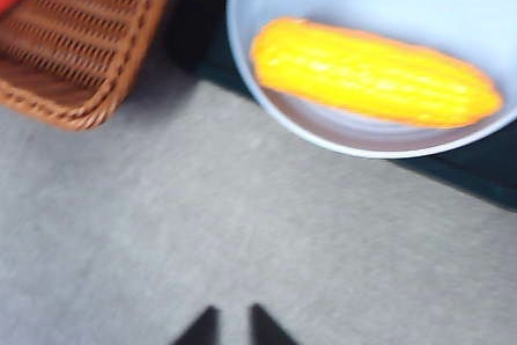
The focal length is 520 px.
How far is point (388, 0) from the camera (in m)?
0.330
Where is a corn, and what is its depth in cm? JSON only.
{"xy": [359, 72], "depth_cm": 28.8}
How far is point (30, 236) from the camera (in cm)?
38.1
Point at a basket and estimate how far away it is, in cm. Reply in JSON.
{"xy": [58, 58], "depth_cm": 38.5}
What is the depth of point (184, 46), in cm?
36.3
